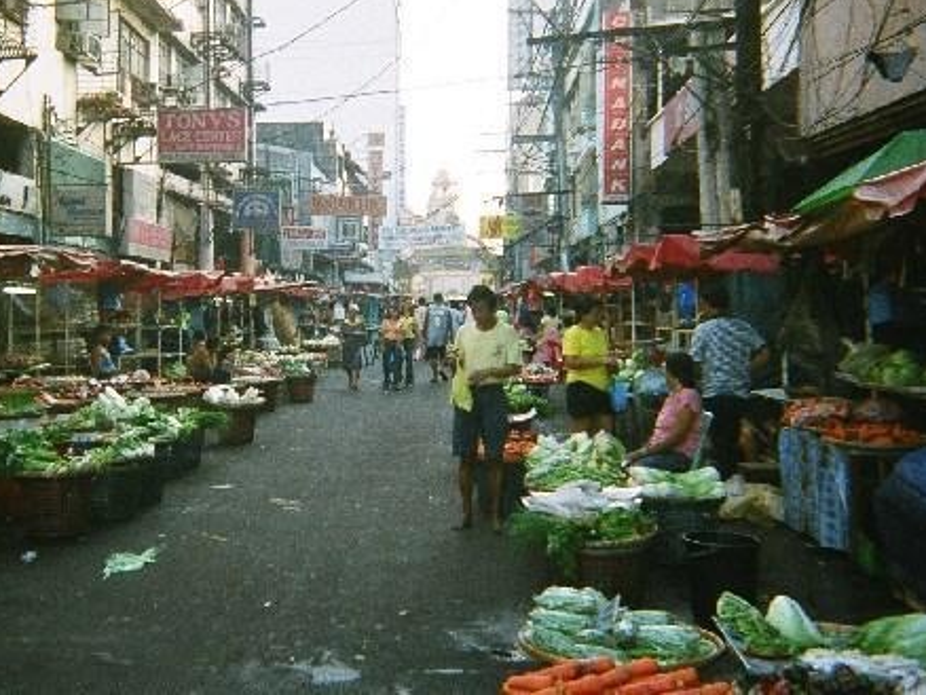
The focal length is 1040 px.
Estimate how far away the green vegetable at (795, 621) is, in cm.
419.5
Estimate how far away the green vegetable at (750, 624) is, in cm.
427.7
